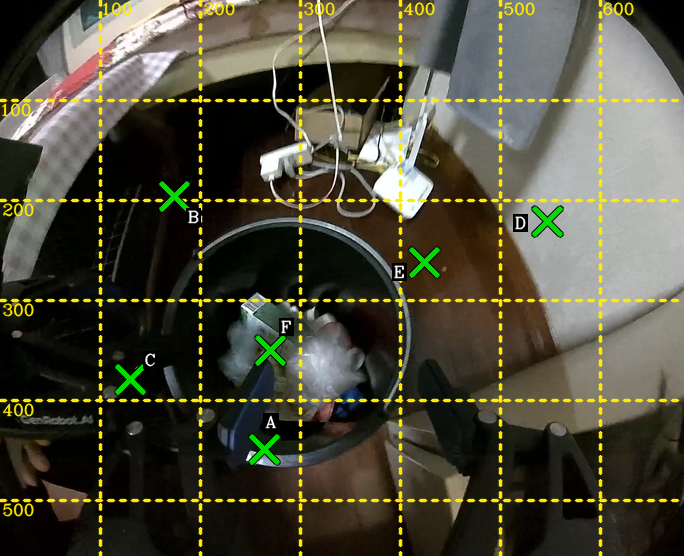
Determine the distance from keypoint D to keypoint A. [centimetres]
55.7
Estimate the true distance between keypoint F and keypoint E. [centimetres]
36.6
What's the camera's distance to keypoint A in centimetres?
18.4
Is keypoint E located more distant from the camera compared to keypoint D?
yep
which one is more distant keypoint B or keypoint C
keypoint B
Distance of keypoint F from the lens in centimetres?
33.6
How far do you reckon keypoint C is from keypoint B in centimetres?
64.1
